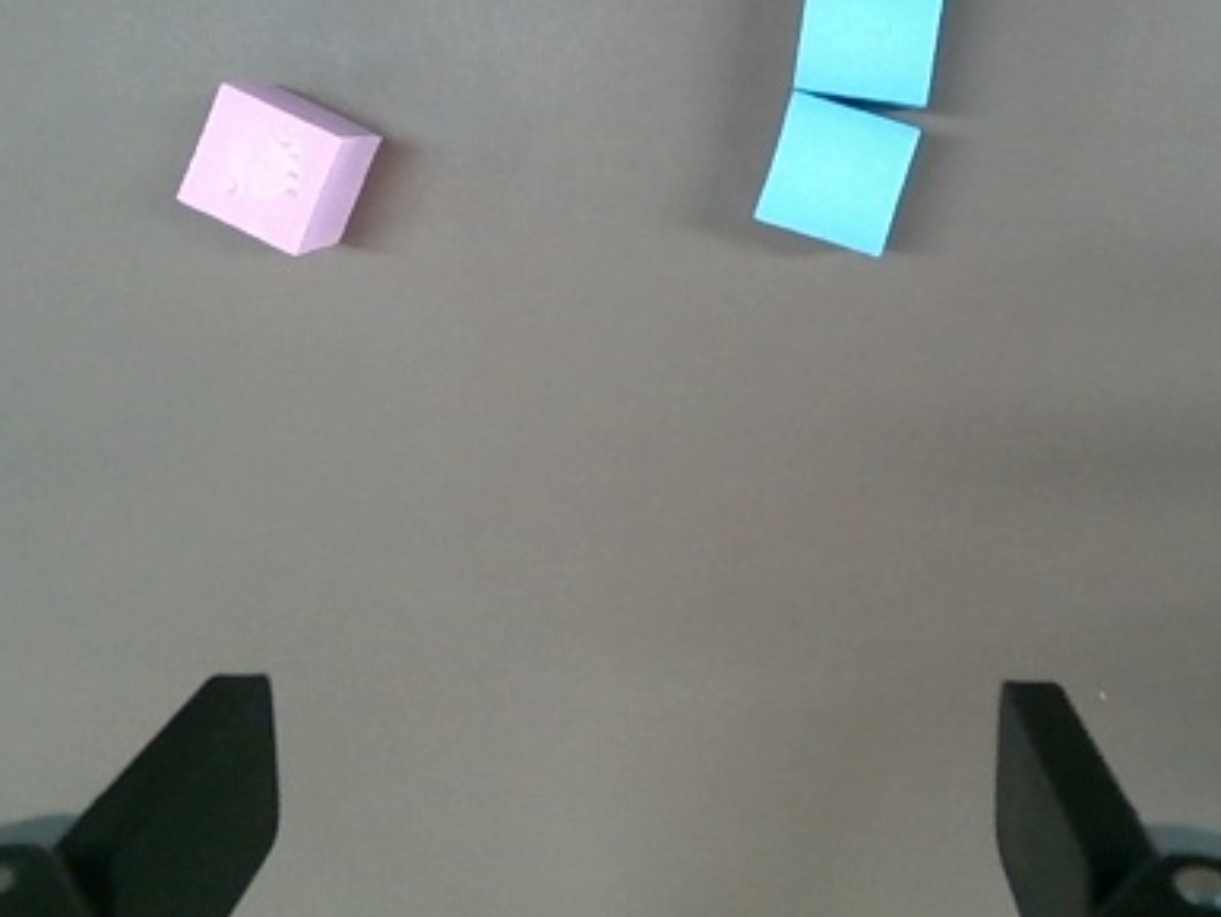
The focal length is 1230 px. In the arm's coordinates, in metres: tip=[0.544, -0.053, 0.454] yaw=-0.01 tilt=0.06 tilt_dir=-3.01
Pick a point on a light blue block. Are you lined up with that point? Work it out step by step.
Light blue block: at (839, 162)
Going straight down, the gripper lands at: (743, 323)
Error right in the image ≈ 0.046 m
Error up in the image ≈ 0.079 m
Image right, in the arm's axes = (cos(yaw), sin(yaw)) = (cos(-0.01), sin(-0.01)) = (1.000, -0.010)
Image up, in the arm's axes = (-sin(yaw), cos(yaw)) = (0.010, 1.000)
Move = error right × image right + error up × image up = 0.046 × (1.000, -0.010) + 0.079 × (0.010, 1.000) = (0.047, 0.079) m
Goal = tip + move = (0.544, -0.053) + (0.047, 0.079) = (0.591, 0.026) m
Length of the move = √(0.047² + 0.079²) = 0.092 m
Lined up (within 0.02 m)? 0.092 ≥ 0.02, so no
